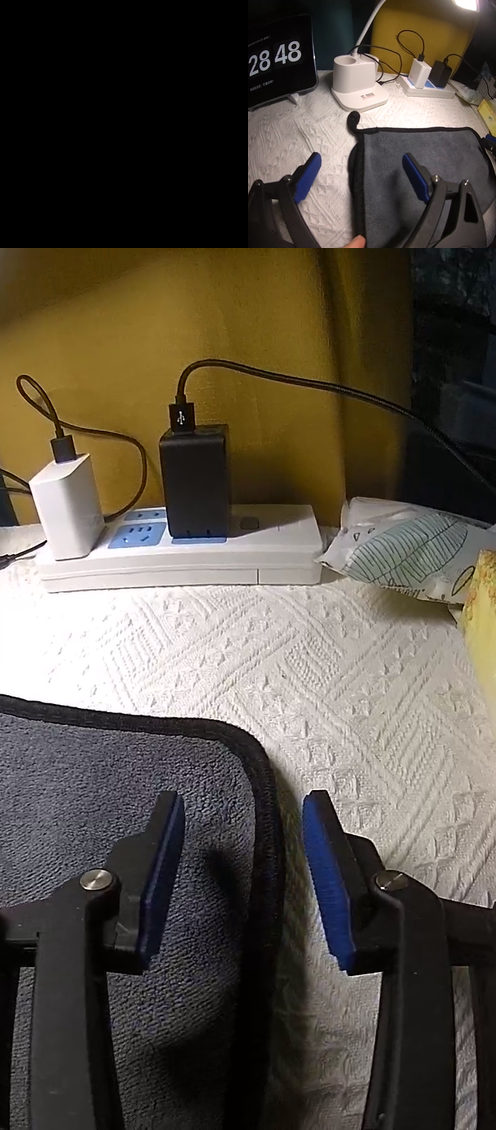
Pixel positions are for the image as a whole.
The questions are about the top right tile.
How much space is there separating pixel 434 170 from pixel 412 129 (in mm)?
77

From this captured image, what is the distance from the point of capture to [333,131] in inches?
6.59

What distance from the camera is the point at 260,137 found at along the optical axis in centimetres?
12.8

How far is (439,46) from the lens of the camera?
0.727 feet

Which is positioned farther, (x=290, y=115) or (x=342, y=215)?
(x=290, y=115)

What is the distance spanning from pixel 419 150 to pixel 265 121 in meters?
0.272

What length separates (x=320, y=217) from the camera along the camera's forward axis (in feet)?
0.296

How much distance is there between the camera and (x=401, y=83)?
0.279 m

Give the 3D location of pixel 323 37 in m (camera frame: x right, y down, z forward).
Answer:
(-0.103, -0.194, 0.190)

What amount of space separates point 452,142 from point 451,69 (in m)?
0.197

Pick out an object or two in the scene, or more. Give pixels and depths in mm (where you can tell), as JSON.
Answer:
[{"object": "bare white tablecloth", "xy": [285, 137], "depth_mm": 142}, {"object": "clock screen", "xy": [266, 66]}, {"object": "power strip", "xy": [428, 89], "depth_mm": 262}, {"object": "grey towel", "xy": [422, 158], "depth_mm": 156}]

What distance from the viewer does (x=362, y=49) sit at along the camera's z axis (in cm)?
24.8

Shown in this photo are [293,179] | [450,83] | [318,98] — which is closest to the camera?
[293,179]

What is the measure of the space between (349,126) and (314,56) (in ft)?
0.529

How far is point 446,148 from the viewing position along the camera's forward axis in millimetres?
174

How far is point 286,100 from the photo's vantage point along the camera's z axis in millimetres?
190

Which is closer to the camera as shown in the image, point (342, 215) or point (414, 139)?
point (342, 215)

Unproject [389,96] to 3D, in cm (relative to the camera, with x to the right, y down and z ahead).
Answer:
(3.8, -5.9, 24.6)
